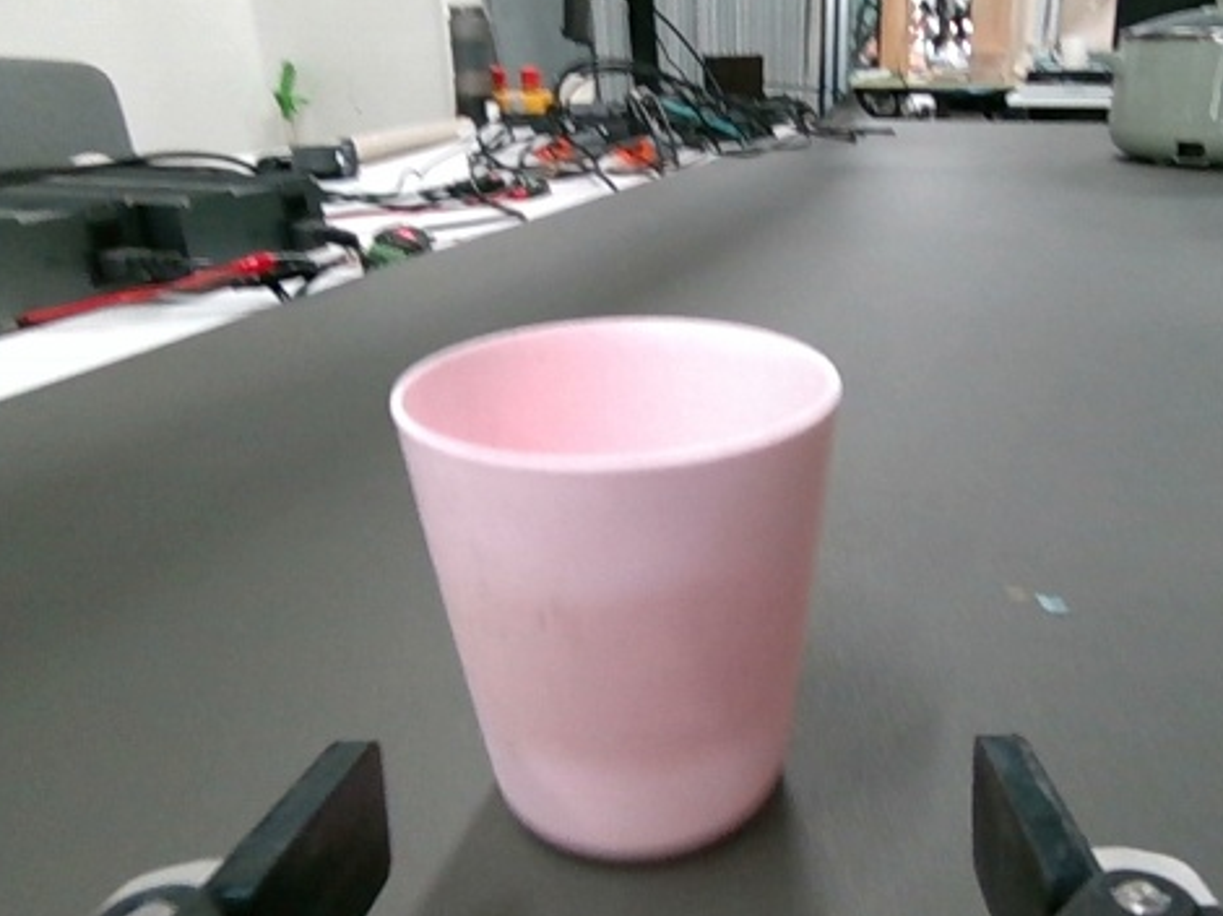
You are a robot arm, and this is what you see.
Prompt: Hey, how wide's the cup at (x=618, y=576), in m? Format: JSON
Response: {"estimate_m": 0.065}

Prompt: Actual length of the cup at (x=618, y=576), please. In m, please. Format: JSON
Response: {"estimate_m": 0.101}

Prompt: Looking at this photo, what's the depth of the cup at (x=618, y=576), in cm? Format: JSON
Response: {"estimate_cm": 14.7}

